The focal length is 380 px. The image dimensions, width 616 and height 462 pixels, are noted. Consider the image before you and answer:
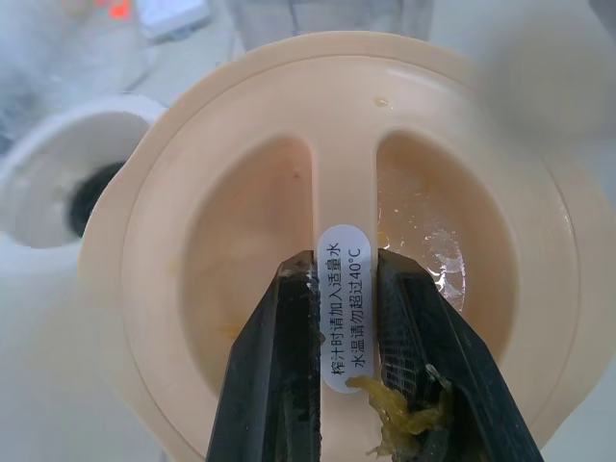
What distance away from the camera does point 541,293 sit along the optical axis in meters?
0.10

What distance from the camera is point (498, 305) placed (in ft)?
0.35

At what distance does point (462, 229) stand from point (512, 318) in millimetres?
29

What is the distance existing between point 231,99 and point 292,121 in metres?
0.02

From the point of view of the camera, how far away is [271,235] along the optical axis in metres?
0.12

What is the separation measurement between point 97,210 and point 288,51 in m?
0.07

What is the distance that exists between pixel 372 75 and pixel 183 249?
0.248 ft

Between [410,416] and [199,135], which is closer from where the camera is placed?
[410,416]

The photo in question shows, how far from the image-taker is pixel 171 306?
109 mm

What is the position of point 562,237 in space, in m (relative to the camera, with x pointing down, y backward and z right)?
(0.002, -0.106, 0.072)

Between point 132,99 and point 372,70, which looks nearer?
point 372,70

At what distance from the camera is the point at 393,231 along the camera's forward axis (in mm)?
118

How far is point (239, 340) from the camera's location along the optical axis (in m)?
0.07

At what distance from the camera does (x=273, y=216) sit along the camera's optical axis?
0.392 feet

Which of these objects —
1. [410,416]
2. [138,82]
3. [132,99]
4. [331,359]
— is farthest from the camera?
[138,82]

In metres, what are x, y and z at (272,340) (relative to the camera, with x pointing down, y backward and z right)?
(0.019, -0.066, -0.006)

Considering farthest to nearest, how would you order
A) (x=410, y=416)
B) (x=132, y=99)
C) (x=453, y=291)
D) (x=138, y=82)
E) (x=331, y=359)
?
(x=138, y=82) > (x=132, y=99) > (x=453, y=291) > (x=331, y=359) > (x=410, y=416)

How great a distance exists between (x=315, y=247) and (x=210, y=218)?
1.46 inches

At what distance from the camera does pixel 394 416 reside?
0.245ft

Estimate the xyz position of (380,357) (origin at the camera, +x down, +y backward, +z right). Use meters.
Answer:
(0.029, -0.088, 0.017)

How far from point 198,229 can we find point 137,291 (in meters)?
0.03

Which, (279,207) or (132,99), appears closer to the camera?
(279,207)

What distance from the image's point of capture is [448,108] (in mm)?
112
